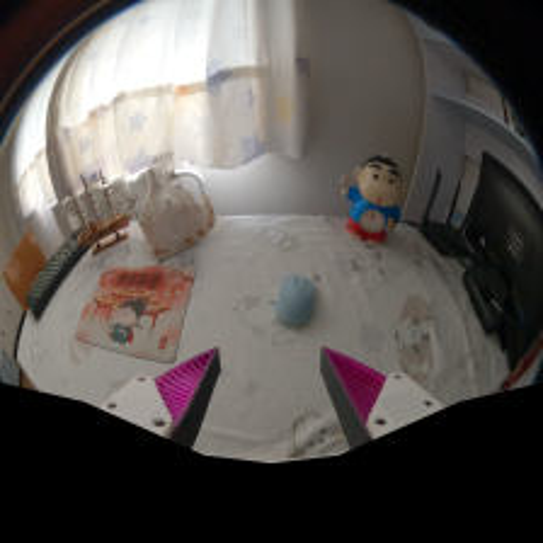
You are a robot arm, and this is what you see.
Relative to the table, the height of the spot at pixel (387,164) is 20.9 cm.
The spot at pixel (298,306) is 2.9 cm above the table.
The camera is 30.3 cm above the table.
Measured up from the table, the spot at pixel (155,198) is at 12.5 cm.
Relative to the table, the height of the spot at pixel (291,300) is 3.2 cm.
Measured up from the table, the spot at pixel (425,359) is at 0.0 cm.
